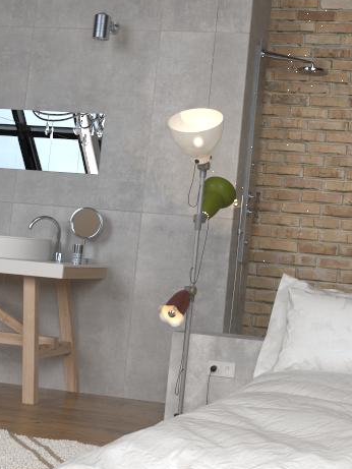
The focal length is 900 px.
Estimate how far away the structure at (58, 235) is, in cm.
544.0
